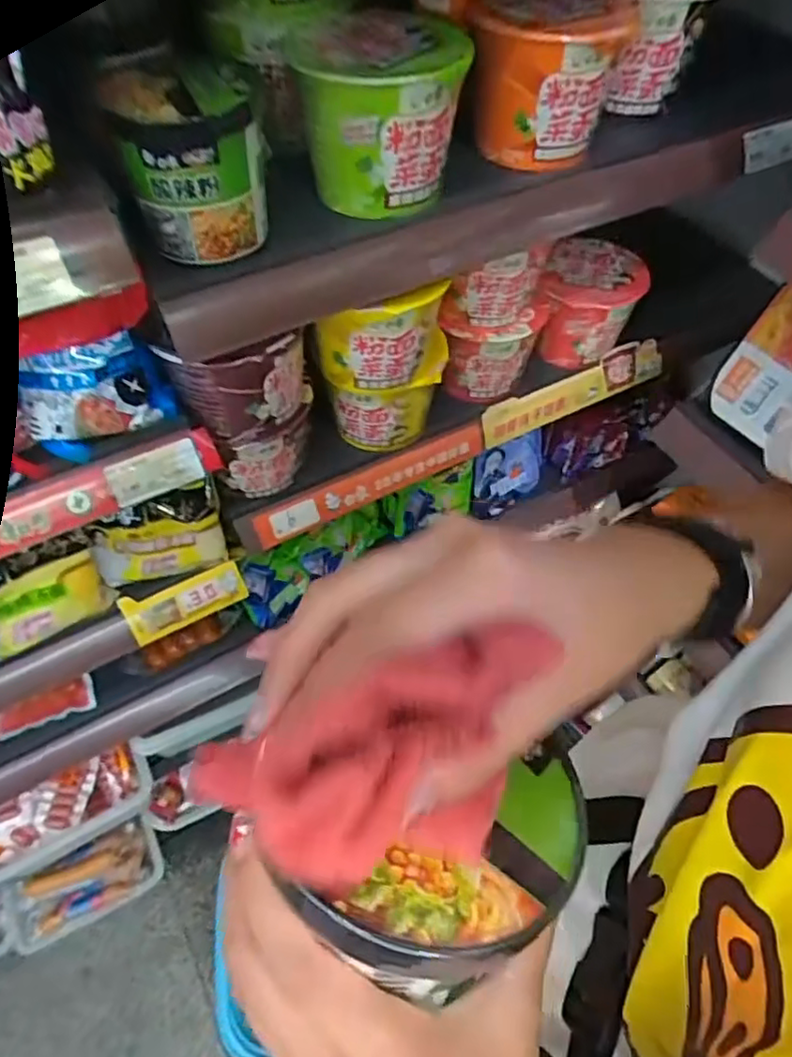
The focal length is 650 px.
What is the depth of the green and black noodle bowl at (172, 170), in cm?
47.9
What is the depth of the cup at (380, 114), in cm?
53.9
